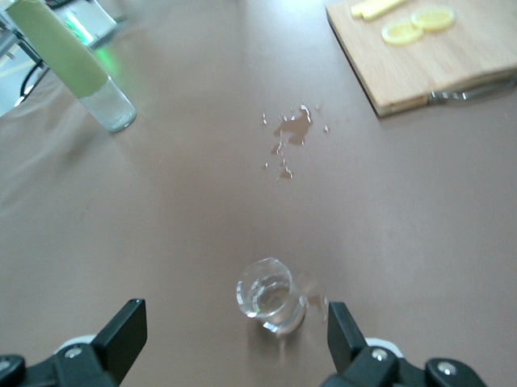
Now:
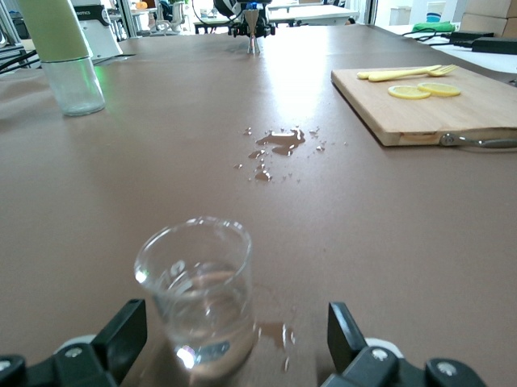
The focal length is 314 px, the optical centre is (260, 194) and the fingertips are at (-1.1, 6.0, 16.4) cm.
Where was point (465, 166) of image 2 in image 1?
[449, 128]
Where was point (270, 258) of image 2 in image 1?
[303, 251]
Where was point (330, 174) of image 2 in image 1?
[338, 161]
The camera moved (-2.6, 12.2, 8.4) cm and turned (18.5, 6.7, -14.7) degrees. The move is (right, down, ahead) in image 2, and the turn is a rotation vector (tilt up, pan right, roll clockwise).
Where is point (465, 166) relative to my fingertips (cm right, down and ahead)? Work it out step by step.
In image 1: (449, 128)
Lens distortion: small
Corrected for the turn = (449, 128) rotated by (-18.5, -6.7, 14.7) degrees = (401, 273)
Parallax in y = 273 - 166 = 107 px
Pixels from centre = 273 - 194 = 79 px
Depth = (focal length · move down - pixels from centre · move ahead) / parallax = (314 · 12.2 - 79 · 8.4) / 107 = (3830.8 - 663.6) / 107 = 3167.2 / 107 = 29.6 cm
Right of the camera ≈ 19.6 cm
Down from the camera ≈ -2.7 cm
From the fingertips = (right, down, depth) - fingertips = (19.6, -2.7, 29.6) - (-1.1, 6.0, 16.4) = (20.7, -8.7, 13.2) cm
Between the fingers? no
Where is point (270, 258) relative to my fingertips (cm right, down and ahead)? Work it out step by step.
In image 1: (303, 251)
Lens distortion: small
Corrected for the turn = (303, 251) rotated by (-18.5, -6.7, 14.7) degrees = (237, 370)
Parallax in y = 370 - 258 = 112 px
Pixels from centre = 370 - 194 = 176 px
Depth = (focal length · move down - pixels from centre · move ahead) / parallax = (314 · 12.2 - 176 · 8.4) / 112 = (3830.8 - 1478.4) / 112 = 2352.4 / 112 = 21.0 cm
Right of the camera = (x - centre x) · depth / focal length = (270 - 260) · 21.0 / 314 = 0.7 cm
Down from the camera = (y - centre y) · depth / focal length = (258 - 194) · 21.0 / 314 = 4.3 cm
From the fingertips = (right, down, depth) - fingertips = (0.7, 4.3, 21.0) - (-1.1, 6.0, 16.4) = (1.8, -1.7, 4.6) cm
Between the fingers? no
